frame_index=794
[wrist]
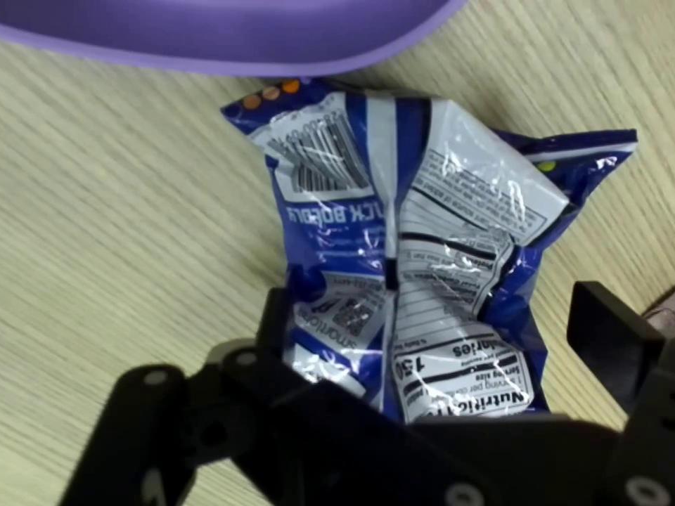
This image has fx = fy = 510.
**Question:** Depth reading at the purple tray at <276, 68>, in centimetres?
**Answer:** 14.3 centimeters

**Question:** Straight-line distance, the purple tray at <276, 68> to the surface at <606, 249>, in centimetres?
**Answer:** 16.2 centimeters

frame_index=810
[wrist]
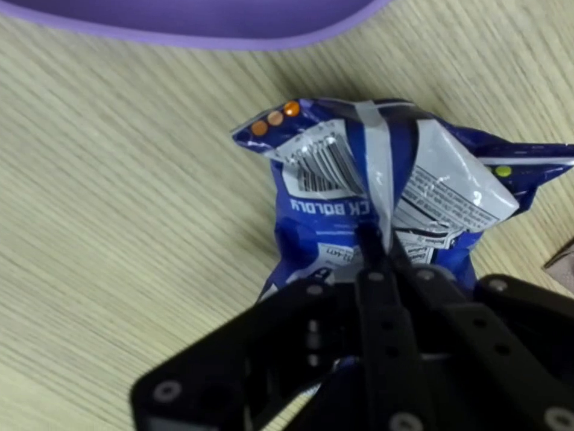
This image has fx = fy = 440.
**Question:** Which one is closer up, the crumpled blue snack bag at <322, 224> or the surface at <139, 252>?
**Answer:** the crumpled blue snack bag at <322, 224>

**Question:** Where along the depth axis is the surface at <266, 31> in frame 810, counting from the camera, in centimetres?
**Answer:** 14.9 centimeters

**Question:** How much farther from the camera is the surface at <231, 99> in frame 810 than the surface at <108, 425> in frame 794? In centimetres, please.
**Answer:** 9.5 centimeters

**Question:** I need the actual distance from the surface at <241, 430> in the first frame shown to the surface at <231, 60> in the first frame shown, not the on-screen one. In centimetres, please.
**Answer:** 9.8 centimeters

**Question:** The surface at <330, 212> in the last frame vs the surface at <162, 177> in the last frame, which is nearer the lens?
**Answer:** the surface at <330, 212> in the last frame

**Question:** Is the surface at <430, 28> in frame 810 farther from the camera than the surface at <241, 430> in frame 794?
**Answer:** yes

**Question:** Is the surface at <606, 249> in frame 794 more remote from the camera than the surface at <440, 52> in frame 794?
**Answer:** yes

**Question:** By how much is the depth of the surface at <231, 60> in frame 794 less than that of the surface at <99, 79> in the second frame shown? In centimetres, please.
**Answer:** 3.5 centimeters

